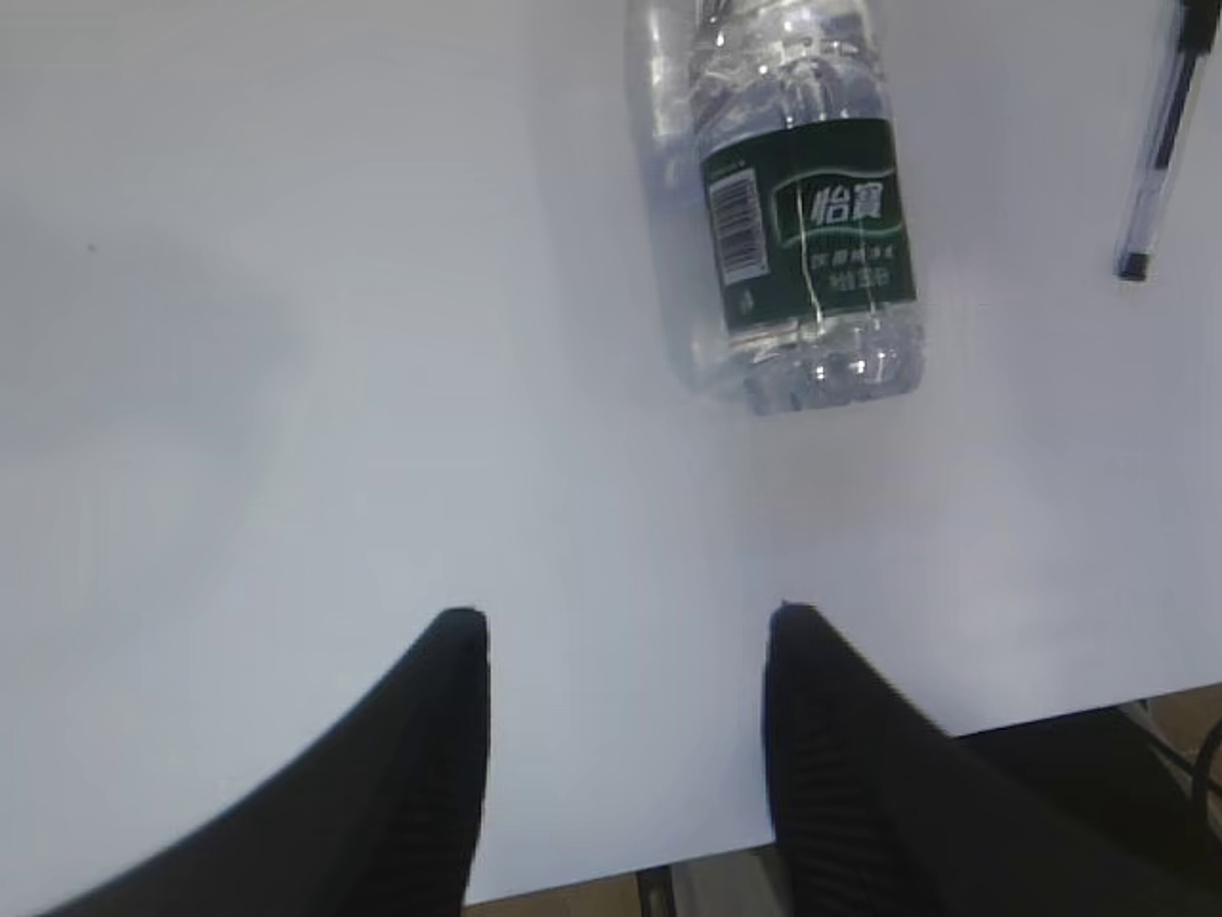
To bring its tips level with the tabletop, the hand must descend 0.208 meters.
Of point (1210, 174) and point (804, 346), point (1210, 174) is lower.
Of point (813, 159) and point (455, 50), point (813, 159) is higher.
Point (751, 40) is 0.048 meters above the tabletop.
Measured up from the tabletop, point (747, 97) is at 0.049 meters.
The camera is 0.327 meters above the tabletop.
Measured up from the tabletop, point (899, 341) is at 0.053 meters.
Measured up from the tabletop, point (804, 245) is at 0.057 meters.
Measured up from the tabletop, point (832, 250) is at 0.058 meters.
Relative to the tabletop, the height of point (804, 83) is 0.054 meters.
